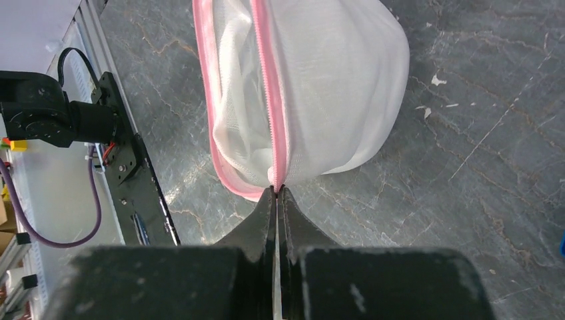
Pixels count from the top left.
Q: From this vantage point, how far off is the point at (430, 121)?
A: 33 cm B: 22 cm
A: B
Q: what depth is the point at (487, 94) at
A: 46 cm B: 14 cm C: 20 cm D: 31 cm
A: C
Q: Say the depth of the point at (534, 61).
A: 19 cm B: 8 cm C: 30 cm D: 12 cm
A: A
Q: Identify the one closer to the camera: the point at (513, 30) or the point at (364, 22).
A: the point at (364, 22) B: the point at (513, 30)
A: A
